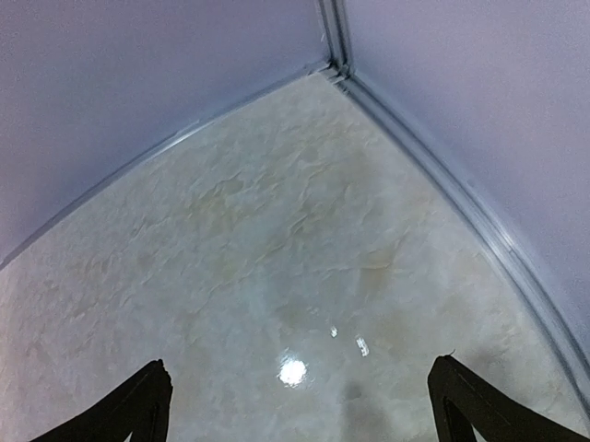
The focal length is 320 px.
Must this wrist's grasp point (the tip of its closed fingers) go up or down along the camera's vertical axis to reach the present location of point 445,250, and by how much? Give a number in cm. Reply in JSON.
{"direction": "up", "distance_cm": 2.4}

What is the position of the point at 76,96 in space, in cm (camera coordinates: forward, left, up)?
(33.9, 30.4, 17.1)

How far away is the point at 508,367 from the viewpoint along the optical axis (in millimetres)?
203

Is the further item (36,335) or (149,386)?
(36,335)

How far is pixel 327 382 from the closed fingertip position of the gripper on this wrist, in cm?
16.9

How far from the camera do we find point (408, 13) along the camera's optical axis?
0.27 m

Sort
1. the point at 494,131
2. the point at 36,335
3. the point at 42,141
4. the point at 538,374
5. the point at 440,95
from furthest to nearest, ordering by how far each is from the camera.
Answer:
the point at 42,141
the point at 36,335
the point at 440,95
the point at 494,131
the point at 538,374

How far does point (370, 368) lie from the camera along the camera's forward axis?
23.6cm

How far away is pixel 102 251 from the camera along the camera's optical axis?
36.9cm

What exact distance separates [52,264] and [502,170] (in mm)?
610

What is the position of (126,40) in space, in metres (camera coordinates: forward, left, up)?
(0.322, 0.220, 0.232)

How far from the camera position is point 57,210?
45.0 centimetres

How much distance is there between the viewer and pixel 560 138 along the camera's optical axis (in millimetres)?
173

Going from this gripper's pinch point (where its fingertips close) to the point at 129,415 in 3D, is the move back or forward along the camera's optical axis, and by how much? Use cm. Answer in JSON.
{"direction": "back", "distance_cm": 2.8}

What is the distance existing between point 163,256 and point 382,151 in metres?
0.28

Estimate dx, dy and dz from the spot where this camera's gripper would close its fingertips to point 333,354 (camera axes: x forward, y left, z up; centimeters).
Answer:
(15.6, -3.0, -6.1)

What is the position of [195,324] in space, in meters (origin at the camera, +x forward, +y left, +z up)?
(0.290, 0.100, -0.104)

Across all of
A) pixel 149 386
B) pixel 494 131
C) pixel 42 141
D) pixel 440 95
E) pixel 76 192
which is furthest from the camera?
pixel 76 192

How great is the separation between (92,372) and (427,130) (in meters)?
0.50

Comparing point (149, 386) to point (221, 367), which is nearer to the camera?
point (149, 386)

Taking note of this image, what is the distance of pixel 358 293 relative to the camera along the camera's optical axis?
27.0cm

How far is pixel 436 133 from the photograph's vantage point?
33.9 centimetres

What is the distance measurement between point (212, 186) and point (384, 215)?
206mm

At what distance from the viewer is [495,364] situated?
0.682ft

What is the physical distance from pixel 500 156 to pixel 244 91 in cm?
37.2

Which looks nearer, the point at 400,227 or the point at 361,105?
the point at 400,227

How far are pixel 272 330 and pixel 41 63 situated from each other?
43.2 centimetres
